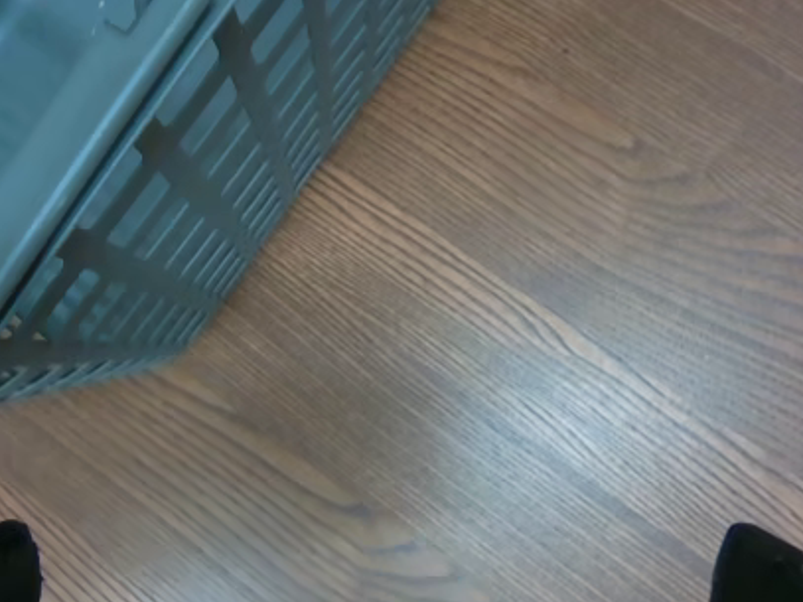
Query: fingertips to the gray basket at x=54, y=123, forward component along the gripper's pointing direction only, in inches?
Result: Approx. 3.0 inches
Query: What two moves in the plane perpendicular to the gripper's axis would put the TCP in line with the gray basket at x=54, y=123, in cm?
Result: Left: 6.8 centimeters, up: 5.2 centimeters
